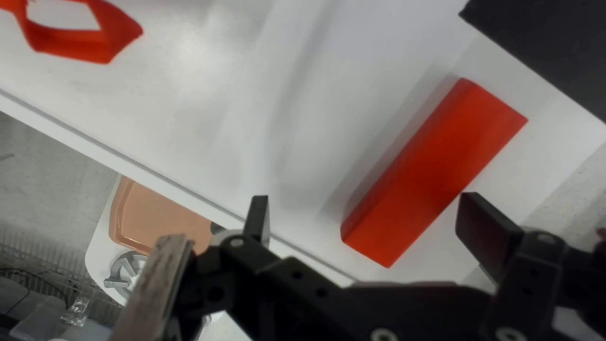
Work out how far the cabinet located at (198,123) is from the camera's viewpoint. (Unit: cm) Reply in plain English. The depth of the cabinet located at (198,123) is 16.7 cm.
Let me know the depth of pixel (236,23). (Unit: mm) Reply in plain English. Pixel (236,23) is at a depth of 147 mm.
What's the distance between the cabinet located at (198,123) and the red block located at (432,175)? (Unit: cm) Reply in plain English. The distance of the cabinet located at (198,123) from the red block located at (432,175) is about 11.2 cm.
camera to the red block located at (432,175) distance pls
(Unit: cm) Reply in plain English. From the lens, the red block located at (432,175) is about 15.5 cm away.
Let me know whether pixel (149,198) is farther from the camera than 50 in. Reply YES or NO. NO
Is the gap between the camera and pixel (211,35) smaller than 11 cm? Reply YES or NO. NO
